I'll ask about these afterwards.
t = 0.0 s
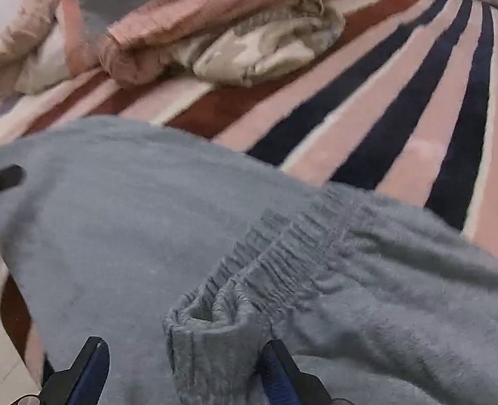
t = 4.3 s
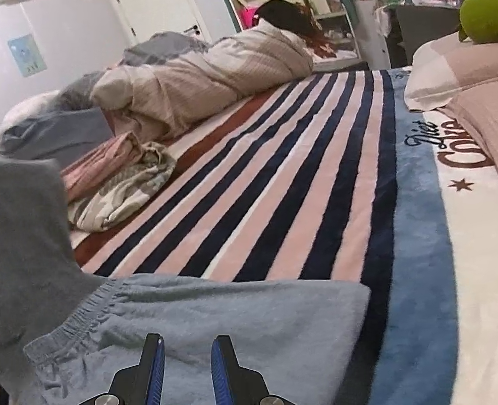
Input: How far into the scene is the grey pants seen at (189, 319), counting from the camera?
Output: 24.8 centimetres
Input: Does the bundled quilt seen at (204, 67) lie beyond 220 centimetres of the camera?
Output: No
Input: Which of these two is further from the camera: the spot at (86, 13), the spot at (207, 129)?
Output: The spot at (86, 13)
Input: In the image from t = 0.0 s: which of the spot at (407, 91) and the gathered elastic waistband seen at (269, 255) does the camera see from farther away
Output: The spot at (407, 91)
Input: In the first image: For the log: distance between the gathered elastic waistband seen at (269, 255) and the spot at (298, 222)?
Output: 2.3 centimetres
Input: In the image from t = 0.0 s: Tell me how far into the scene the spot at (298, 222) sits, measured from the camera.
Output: 15.2 centimetres
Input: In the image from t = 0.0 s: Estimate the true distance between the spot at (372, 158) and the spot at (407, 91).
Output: 13.2 centimetres
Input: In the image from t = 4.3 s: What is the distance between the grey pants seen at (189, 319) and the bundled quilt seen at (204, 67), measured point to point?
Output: 86.5 centimetres
